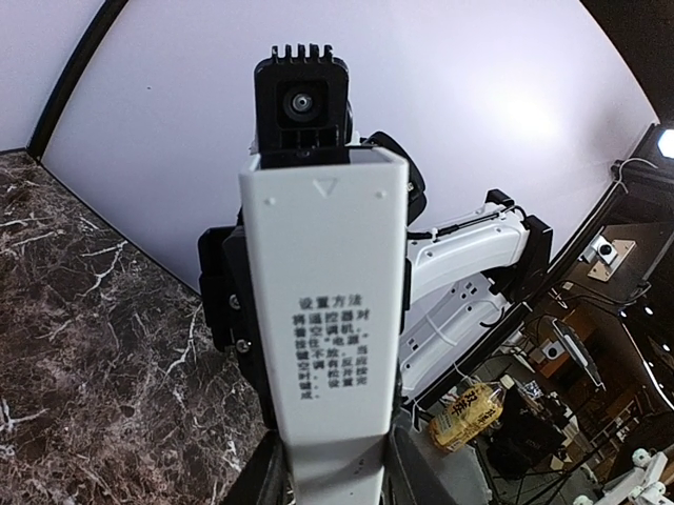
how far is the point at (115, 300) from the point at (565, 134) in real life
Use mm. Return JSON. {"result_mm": 837}
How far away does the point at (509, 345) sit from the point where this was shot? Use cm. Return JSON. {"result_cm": 70.3}
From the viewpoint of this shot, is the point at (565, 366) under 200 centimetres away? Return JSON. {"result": false}
